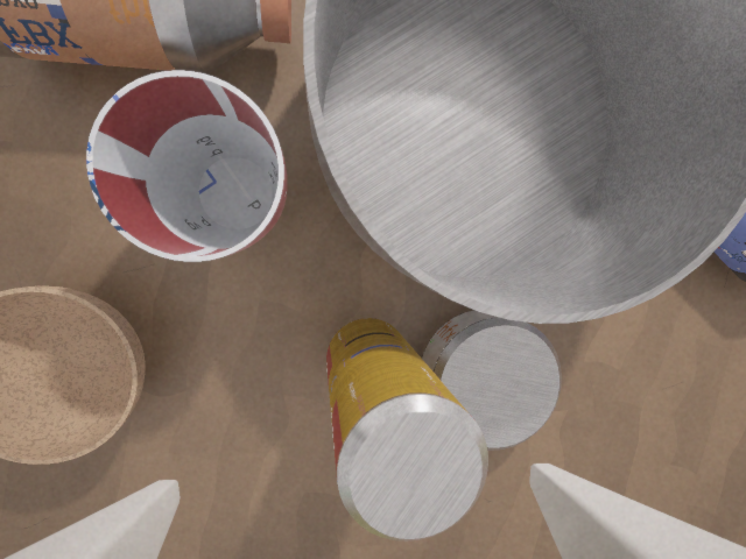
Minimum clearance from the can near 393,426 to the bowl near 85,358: 0.098 m
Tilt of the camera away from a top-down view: 10°
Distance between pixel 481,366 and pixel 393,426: 0.124 m
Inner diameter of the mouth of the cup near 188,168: 0.066 m
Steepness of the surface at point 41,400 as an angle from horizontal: 39°
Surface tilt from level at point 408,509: 0°
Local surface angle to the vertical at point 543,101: 90°
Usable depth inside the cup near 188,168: 0.091 m
